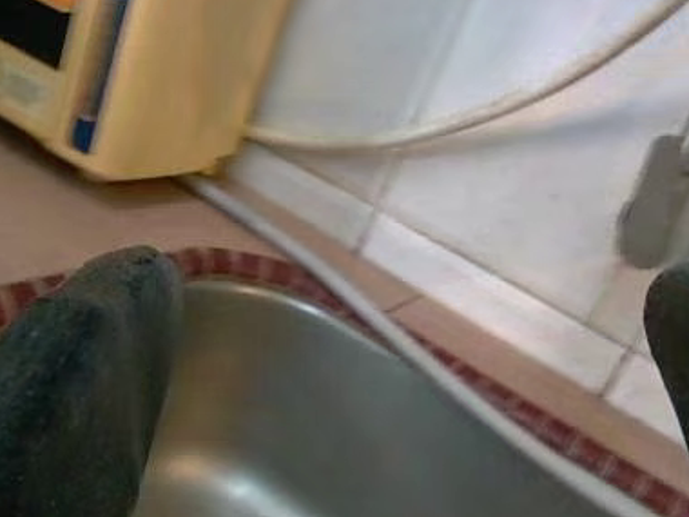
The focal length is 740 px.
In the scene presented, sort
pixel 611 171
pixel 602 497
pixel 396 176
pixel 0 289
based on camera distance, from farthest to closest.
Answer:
pixel 396 176 > pixel 611 171 > pixel 602 497 > pixel 0 289

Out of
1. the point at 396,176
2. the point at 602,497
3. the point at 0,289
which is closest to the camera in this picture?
the point at 0,289

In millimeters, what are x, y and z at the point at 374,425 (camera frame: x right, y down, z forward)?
(17, 97, 429)

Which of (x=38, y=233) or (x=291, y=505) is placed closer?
(x=38, y=233)

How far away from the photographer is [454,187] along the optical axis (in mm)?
479

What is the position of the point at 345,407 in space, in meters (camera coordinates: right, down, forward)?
(0.000, 0.088, 0.435)

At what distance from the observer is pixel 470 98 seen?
466 millimetres

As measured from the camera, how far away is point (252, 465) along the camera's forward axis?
460mm

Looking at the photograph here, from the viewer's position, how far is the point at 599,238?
442 mm

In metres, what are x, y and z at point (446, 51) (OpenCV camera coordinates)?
(0.066, -0.134, 0.469)

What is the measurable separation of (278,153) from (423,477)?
251 millimetres

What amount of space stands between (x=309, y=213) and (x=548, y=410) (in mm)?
218

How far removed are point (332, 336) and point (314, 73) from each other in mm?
194

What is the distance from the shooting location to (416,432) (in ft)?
1.369

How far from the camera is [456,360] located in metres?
0.424

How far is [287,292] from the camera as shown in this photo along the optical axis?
43.8cm

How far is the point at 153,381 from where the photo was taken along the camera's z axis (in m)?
0.092

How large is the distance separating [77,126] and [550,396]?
311 millimetres

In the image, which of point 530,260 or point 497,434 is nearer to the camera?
point 497,434

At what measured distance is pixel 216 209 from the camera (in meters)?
0.487

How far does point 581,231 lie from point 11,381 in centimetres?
42.1

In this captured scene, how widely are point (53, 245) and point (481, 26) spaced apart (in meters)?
0.287

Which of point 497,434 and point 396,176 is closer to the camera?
point 497,434
